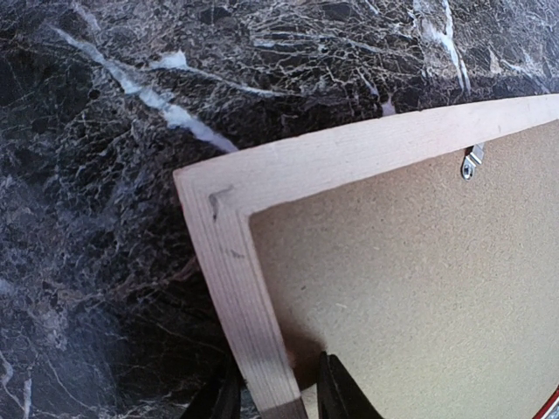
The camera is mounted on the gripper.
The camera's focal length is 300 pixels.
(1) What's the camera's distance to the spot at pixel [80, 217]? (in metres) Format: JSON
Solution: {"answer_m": 0.081}
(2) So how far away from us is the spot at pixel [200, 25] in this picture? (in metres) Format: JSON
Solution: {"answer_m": 0.084}
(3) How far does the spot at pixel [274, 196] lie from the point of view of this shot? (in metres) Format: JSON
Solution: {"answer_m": 0.077}
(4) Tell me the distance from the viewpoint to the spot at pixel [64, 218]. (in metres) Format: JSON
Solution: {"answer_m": 0.080}
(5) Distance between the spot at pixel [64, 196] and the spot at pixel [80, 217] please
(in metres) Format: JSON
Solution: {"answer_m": 0.009}
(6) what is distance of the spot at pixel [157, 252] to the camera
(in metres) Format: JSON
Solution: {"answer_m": 0.089}
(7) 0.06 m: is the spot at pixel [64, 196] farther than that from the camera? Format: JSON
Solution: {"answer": true}
